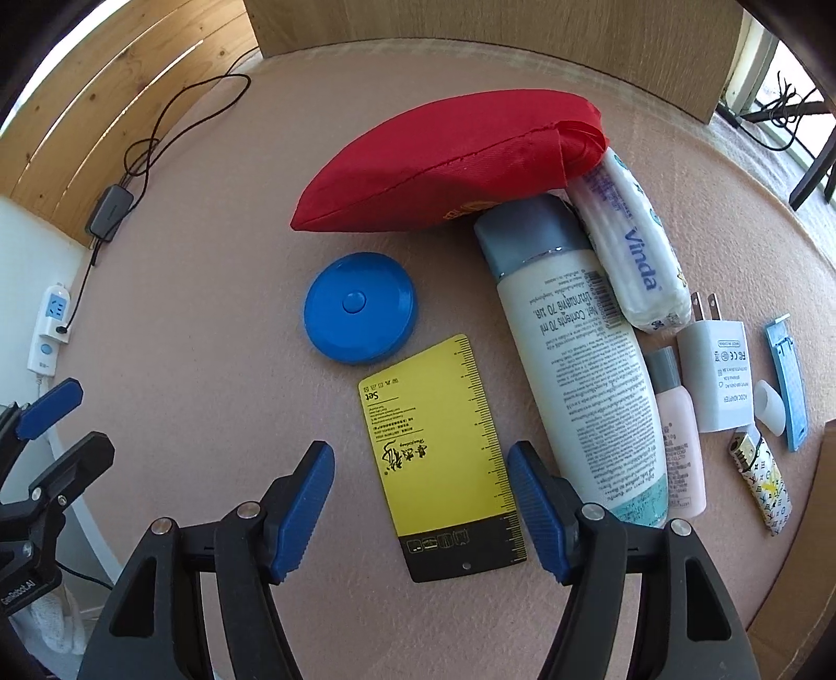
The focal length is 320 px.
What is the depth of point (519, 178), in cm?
8.0
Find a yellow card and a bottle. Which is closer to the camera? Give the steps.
Yellow card: pixel (439, 450), depth ≈ 12.4 cm
Bottle: pixel (580, 377), depth ≈ 9.6 cm
Depths: 9.6 < 12.4
Answer: bottle
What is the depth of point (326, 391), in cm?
13.9
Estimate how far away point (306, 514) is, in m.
0.086
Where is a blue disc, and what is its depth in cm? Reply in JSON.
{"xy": [361, 309], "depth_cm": 12.9}
